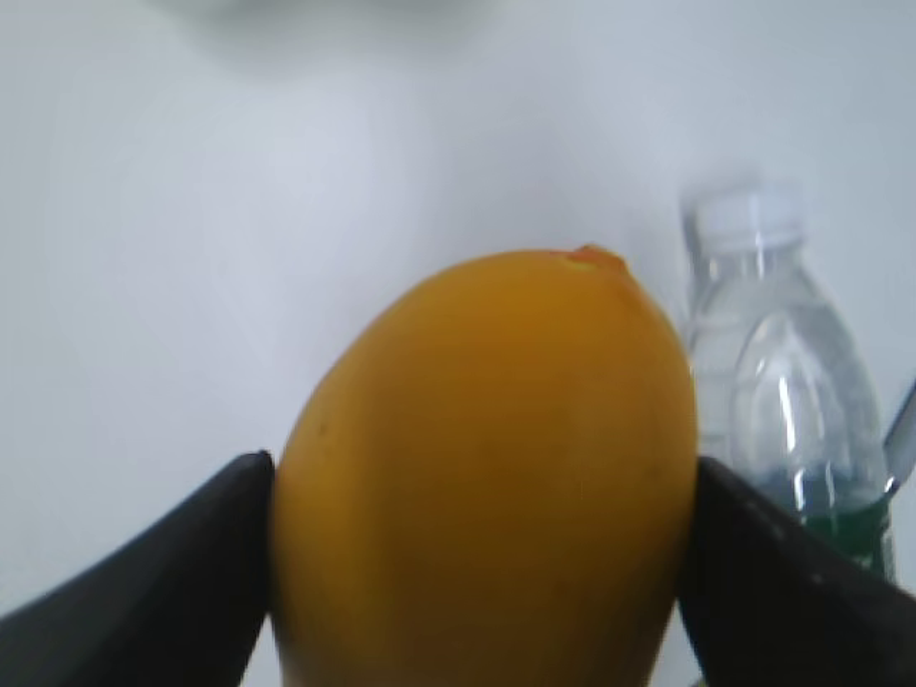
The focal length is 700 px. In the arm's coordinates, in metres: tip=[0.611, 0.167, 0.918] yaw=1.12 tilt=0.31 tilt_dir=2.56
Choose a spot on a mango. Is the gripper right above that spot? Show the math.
Mango: pixel (487, 473)
Where the gripper would land: (471, 504)
Error right in the picture ≈ 0.000 m
Error up in the picture ≈ 0.014 m
Picture right, in the arm's axes = (cos(yaw), sin(yaw)) = (cos(1.12), sin(1.12)) = (0.436, 0.900)
Picture up, in the arm's axes = (-sin(yaw), cos(yaw)) = (-0.900, 0.436)
Move = error right × picture right + error up × picture up = 0.000 × (0.436, 0.900) + 0.014 × (-0.900, 0.436) = (-0.013, 0.006) m
Target = tip + move = (0.611, 0.167) + (-0.013, 0.006) = (0.598, 0.173) m
Distance to move = √((-0.013)² + 0.006²) = 0.014 m
Lined up (within 0.02 m)? 0.014 < 0.02, so yes
